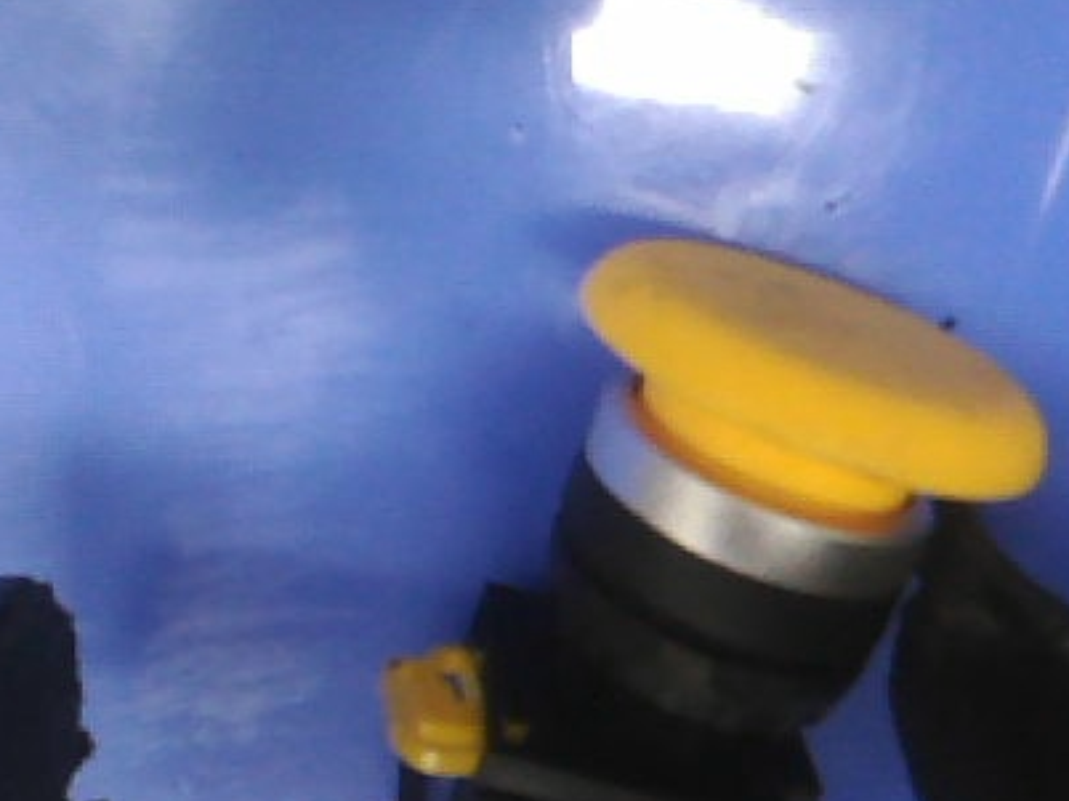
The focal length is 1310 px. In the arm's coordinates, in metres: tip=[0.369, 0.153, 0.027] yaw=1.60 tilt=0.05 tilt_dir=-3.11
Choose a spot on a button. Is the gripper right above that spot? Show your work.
Button: pixel (753, 576)
Going straight down, the gripper lands at: (483, 732)
Gap right in the image ≈ 0.020 m
Gap up in the image ≈ 0.021 m
Image right, in the arm's axes = (cos(yaw), sin(yaw)) = (cos(1.60), sin(1.60)) = (-0.029, 1.000)
Image up, in the arm's axes = (-sin(yaw), cos(yaw)) = (-1.000, -0.029)
Move = gap right × image right + gap up × image up = 0.020 × (-0.029, 1.000) + 0.021 × (-1.000, -0.029) = (-0.022, 0.019) m
Goal = tip + move = (0.369, 0.153) + (-0.022, 0.019) = (0.347, 0.172) m
Distance to move = √((-0.022)² + 0.019²) = 0.029 m
Lined up (within 0.02 m)? 0.029 ≥ 0.02, so no
